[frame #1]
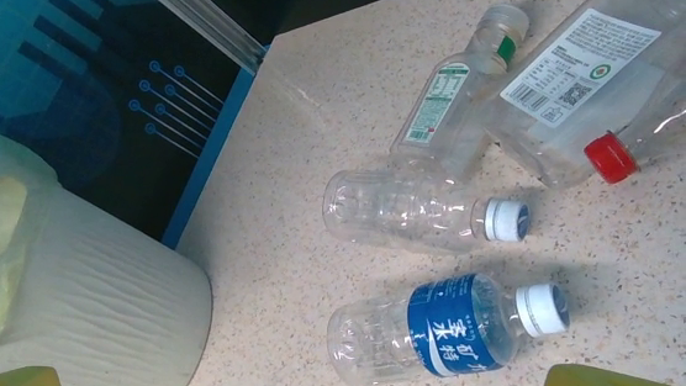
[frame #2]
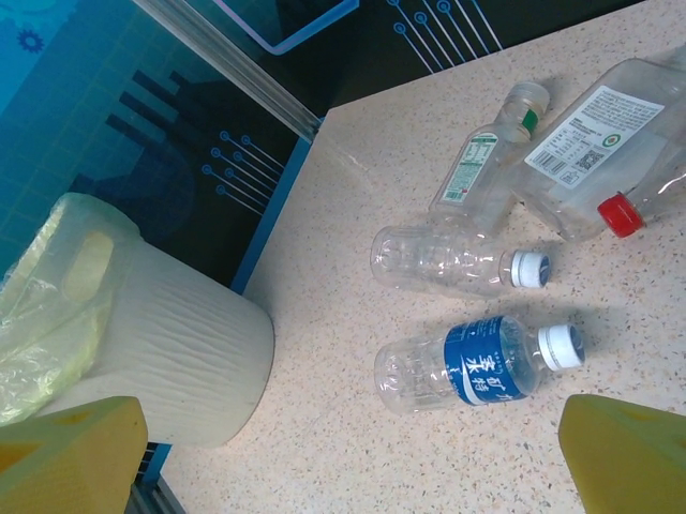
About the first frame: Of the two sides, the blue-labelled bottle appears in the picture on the right.
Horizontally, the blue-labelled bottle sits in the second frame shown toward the right.
